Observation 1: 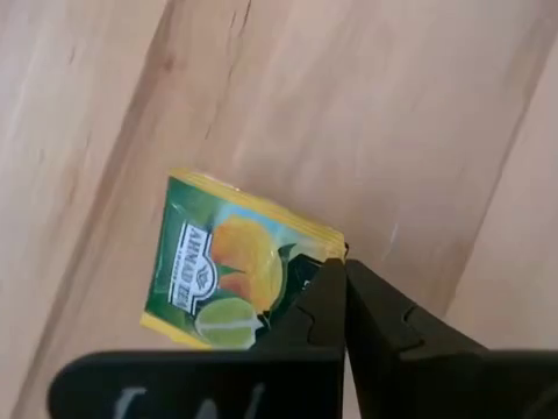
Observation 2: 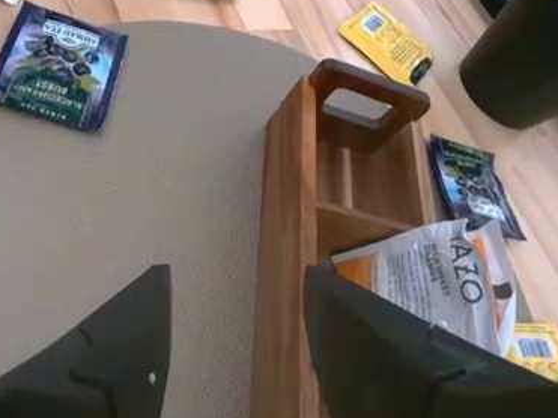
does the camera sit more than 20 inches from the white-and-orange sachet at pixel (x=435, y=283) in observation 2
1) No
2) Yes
1
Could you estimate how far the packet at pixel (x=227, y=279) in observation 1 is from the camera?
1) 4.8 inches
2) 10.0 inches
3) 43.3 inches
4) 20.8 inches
1
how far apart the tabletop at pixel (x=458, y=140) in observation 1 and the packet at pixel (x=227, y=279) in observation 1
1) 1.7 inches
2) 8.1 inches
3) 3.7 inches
3
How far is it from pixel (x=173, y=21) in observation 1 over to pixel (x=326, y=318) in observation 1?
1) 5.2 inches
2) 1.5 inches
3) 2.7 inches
1
